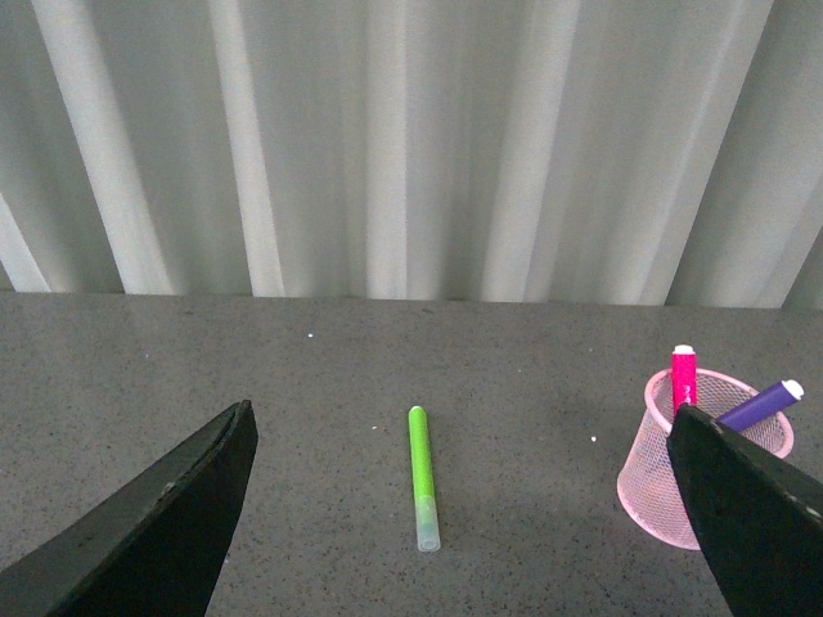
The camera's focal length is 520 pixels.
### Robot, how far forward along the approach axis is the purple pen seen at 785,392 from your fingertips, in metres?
0.170

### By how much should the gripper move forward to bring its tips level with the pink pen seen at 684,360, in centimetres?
18.4

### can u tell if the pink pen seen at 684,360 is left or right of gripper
right

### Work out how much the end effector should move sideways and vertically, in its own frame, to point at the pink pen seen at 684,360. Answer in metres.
0.162 to the right and 0.114 down

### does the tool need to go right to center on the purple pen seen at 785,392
yep

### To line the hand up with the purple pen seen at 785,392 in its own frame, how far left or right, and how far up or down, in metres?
0.222 to the right and 0.129 down

